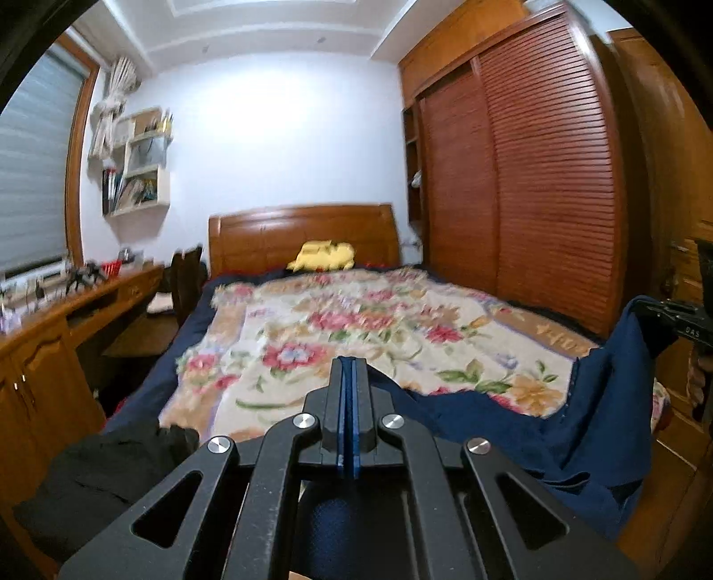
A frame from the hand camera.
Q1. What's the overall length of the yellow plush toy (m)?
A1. 0.4 m

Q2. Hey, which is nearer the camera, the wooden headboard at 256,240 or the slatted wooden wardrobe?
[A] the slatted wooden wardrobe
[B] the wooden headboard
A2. [A] the slatted wooden wardrobe

